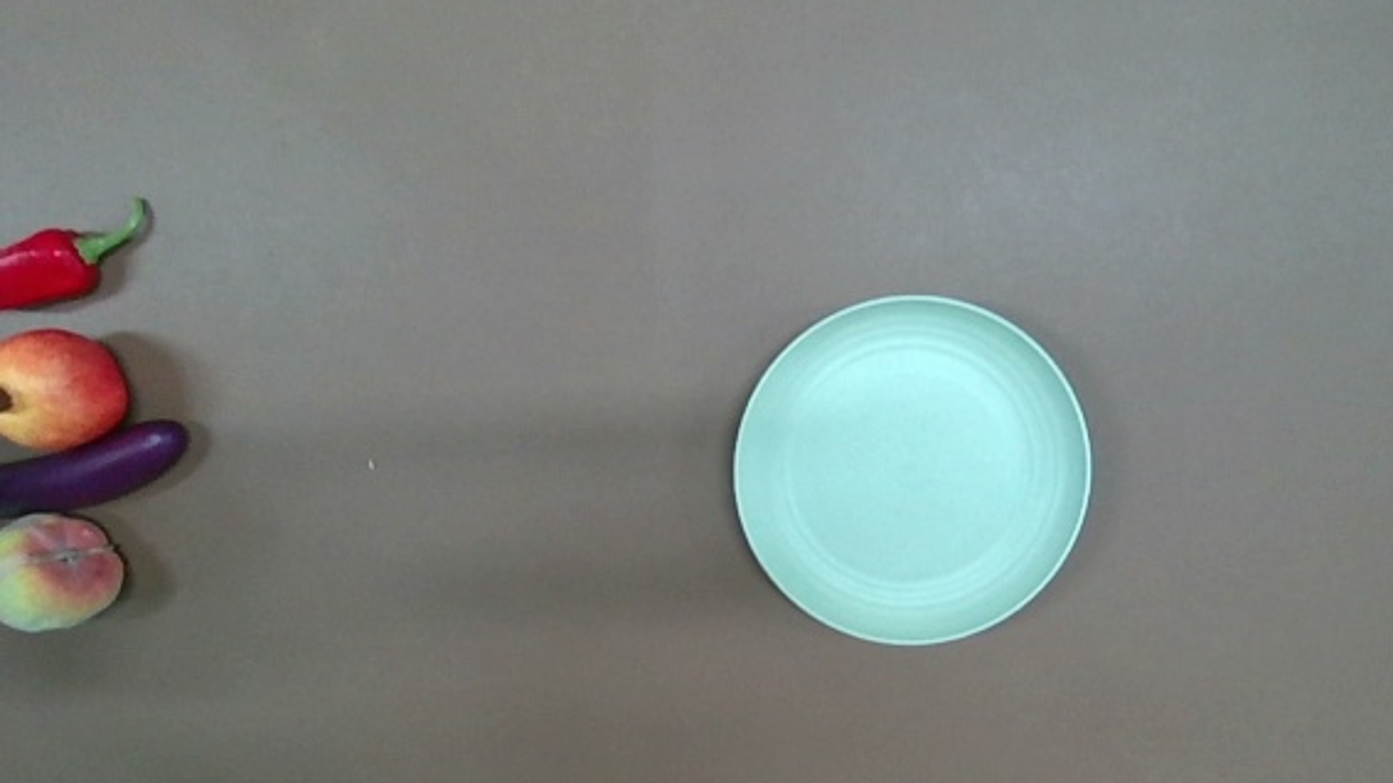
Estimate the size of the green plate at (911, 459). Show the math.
Real size ~ 22.5 cm
Edge pixels: (787, 595), (1038, 345)
Size in the image = sqrt((1038 - 787)**2 + (595 - 345)**2) = 354 px
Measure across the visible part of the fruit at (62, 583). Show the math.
Real size ~ 7.2 cm
Edge pixels: (62, 515), (62, 626)
Size in the image = 626 - 515 = 111 px
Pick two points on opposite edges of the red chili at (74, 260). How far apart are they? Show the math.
Real size ~ 4.0 cm
Edge pixels: (64, 229), (85, 292)
Size in the image = sqrt((85 - 64)**2 + (292 - 229)**2) = 66 px
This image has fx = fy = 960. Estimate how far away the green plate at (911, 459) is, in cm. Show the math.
Depth = focal length * real size / size in the image = 960 * 22.5 / 354 = 61.0 cm
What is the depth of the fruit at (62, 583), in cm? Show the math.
Depth = focal length * real size / size in the image = 960 * 7.2 / 111 = 62.3 cm
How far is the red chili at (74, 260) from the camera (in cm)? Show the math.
Depth = focal length * real size / size in the image = 960 * 4.0 / 66 = 58.2 cm
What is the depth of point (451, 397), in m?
0.638
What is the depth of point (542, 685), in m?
0.674
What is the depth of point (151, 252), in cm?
63.3
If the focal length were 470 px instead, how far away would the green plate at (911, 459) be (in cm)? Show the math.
Depth = focal length * real size / size in the image = 470 * 22.5 / 354 = 29.9 cm
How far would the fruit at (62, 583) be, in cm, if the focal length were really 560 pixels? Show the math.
Depth = focal length * real size / size in the image = 560 * 7.2 / 111 = 36.3 cm
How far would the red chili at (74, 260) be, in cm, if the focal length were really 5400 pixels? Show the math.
Depth = focal length * real size / size in the image = 5400 * 4.0 / 66 = 327.3 cm
